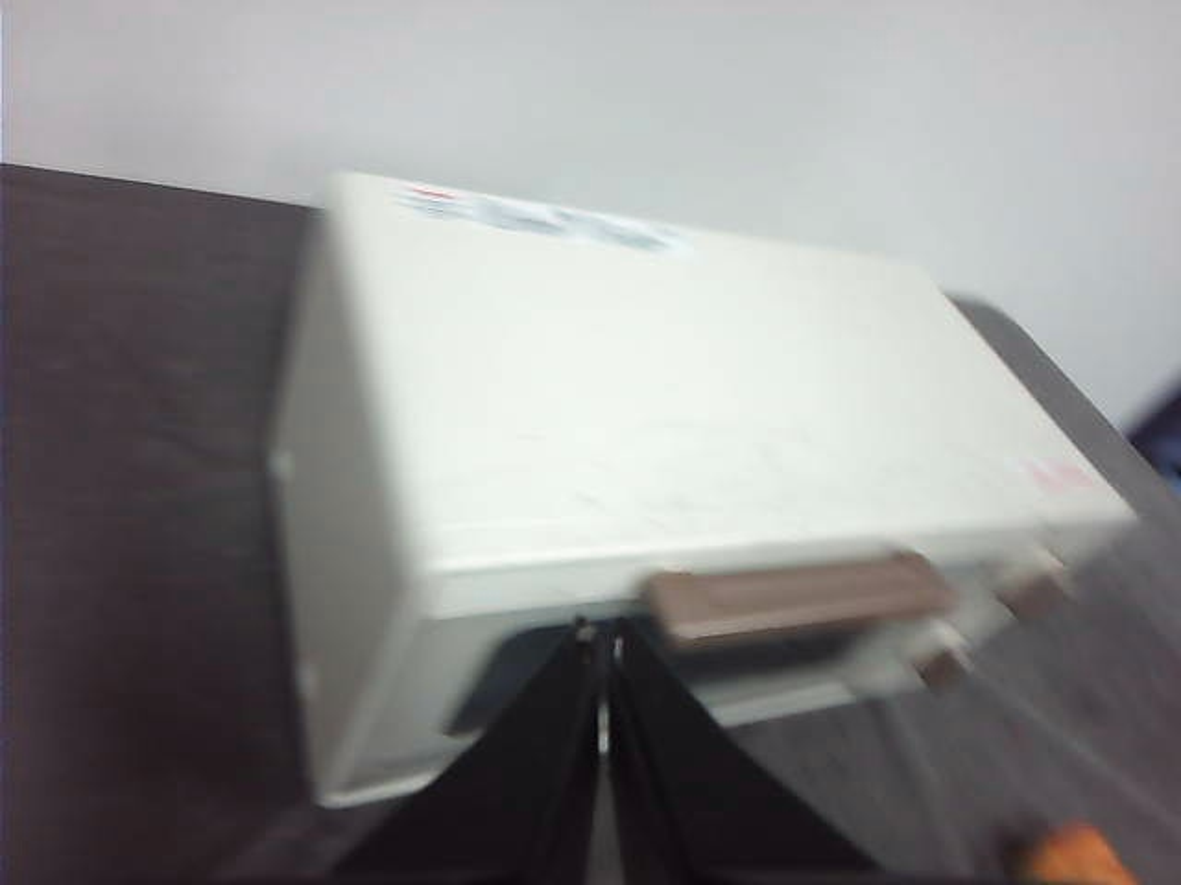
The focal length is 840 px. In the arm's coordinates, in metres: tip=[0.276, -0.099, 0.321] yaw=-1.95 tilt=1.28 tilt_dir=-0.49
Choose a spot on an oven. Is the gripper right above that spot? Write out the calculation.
Oven: pixel (646, 445)
Spot straight below the gripper: below the image
Error right in the image ≈ 0.045 m
Error up in the image ≈ 0.163 m
Image right, in the arm's axes = (cos(yaw), sin(yaw)) = (cos(-1.95), sin(-1.95)) = (-0.370, -0.929)
Image up, in the arm's axes = (-sin(yaw), cos(yaw)) = (0.929, -0.370)
Move = error right × image right + error up × image up = 0.045 × (-0.370, -0.929) + 0.163 × (0.929, -0.370) = (0.135, -0.102) m
Target = tip + move = (0.276, -0.099) + (0.135, -0.102) = (0.411, -0.201) m
Length of the move = √(0.135² + (-0.102)²) = 0.169 m
Lined up (within 0.02 m)? 0.169 ≥ 0.02, so no
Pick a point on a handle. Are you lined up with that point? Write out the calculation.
Handle: pixel (798, 601)
Spot straight below the gripper: below the image
Error right in the image ≈ 0.108 m
Error up in the image ≈ 0.121 m
Image right, in the arm's axes = (cos(yaw), sin(yaw)) = (cos(-1.95), sin(-1.95)) = (-0.370, -0.929)
Image up, in the arm's axes = (-sin(yaw), cos(yaw)) = (0.929, -0.370)
Move = error right × image right + error up × image up = 0.108 × (-0.370, -0.929) + 0.121 × (0.929, -0.370) = (0.072, -0.145) m
Target = tip + move = (0.276, -0.099) + (0.072, -0.145) = (0.348, -0.244) m
Length of the move = √(0.072² + (-0.145)²) = 0.162 m
Lined up (within 0.02 m)? 0.162 ≥ 0.02, so no
